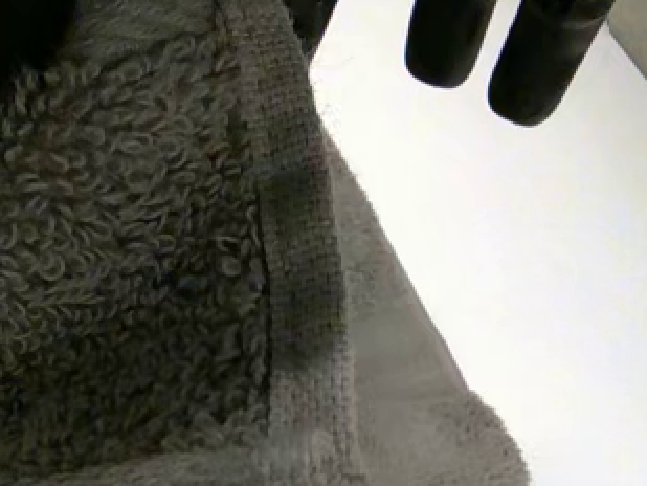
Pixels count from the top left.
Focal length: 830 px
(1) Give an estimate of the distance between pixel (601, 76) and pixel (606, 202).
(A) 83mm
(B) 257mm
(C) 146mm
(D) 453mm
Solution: C
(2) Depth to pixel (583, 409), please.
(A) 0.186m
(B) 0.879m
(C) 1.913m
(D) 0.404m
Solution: D
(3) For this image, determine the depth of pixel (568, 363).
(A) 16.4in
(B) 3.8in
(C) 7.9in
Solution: A
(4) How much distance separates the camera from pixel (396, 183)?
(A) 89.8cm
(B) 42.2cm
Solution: B
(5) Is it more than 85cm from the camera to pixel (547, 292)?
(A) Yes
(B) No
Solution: B
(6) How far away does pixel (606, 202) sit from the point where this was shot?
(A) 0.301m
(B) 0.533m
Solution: B
